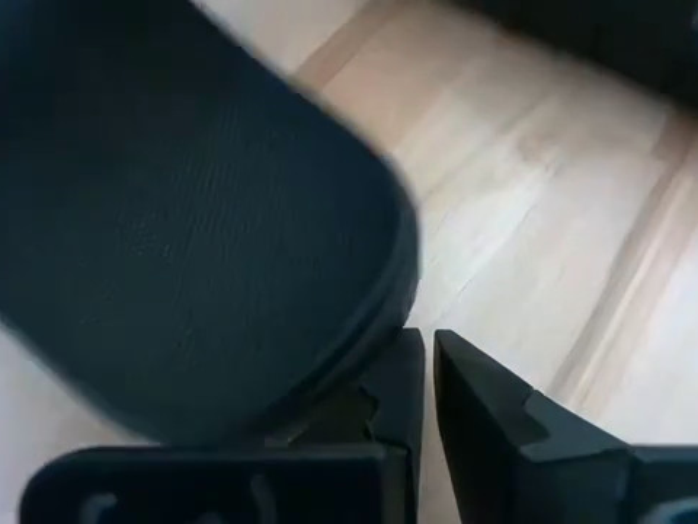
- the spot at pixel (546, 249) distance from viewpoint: 5 inches
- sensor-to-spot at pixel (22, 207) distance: 5 inches
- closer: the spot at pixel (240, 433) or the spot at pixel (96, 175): the spot at pixel (240, 433)
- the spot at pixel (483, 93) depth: 6 inches
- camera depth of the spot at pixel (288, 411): 4 inches
